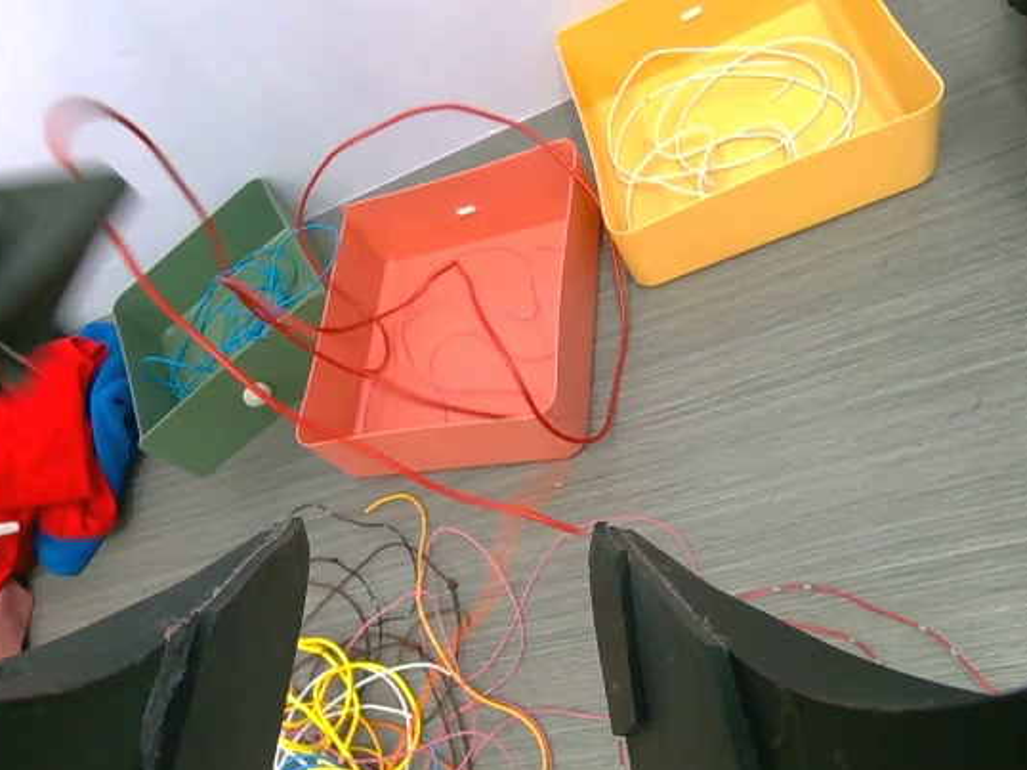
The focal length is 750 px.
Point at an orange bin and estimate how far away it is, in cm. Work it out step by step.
Location: (512, 220)
Endpoints: (441, 469), (457, 174)
Apparent size = √((457 - 441)² + (469 - 174)²) = 295 px
Physical size ≈ 20.7 cm
Distance = focal length × physical size / apparent size = 750 × 20.7 / 295 = 52.6 cm
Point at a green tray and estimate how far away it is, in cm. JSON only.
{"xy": [199, 430], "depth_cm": 56.3}
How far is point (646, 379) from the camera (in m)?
0.454
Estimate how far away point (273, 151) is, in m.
0.624
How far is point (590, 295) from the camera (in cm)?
48.1
